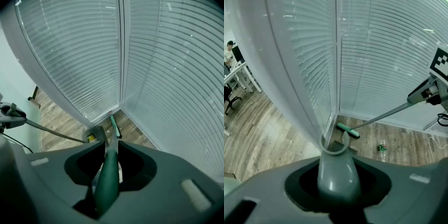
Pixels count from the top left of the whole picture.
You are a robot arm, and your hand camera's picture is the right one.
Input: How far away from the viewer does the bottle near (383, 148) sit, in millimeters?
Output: 614
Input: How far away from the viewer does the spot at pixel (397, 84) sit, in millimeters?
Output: 488
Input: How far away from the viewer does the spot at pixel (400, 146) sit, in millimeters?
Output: 658
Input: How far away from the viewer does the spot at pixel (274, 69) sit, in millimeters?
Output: 93
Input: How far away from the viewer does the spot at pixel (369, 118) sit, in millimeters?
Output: 849
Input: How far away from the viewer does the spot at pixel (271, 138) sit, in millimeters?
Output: 725
